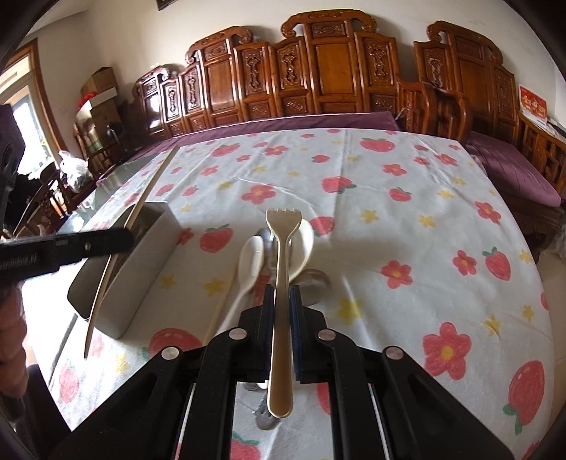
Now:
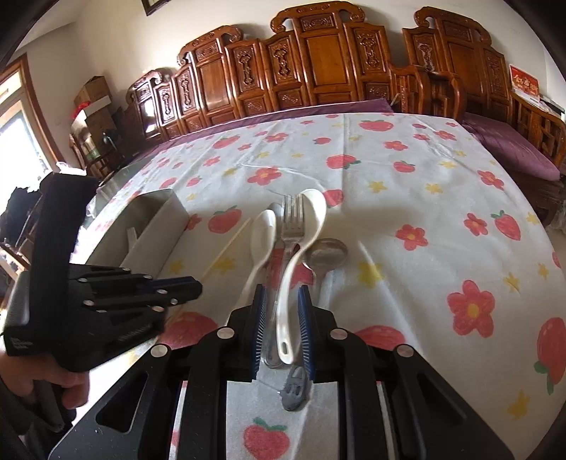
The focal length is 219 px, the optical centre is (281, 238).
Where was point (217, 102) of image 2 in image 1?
[221, 103]
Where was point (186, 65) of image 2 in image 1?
[194, 64]
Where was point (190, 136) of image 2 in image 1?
[192, 136]
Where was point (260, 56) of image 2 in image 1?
[268, 60]
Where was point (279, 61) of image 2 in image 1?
[287, 66]
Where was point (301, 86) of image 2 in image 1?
[307, 94]
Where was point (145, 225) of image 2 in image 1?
[141, 236]
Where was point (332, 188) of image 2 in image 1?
[324, 215]
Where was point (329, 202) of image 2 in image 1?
[319, 231]
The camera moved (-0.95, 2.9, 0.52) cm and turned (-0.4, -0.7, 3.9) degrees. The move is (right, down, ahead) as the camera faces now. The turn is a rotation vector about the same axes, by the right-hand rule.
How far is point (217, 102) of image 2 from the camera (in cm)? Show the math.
Match in image 1: (221, 103)
Lens distortion: too large to triangulate
Depth by eye ≈ 116.6 cm
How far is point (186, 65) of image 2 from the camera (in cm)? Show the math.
Match in image 1: (194, 64)
Lens distortion: too large to triangulate
Depth by eye ≈ 103.8 cm
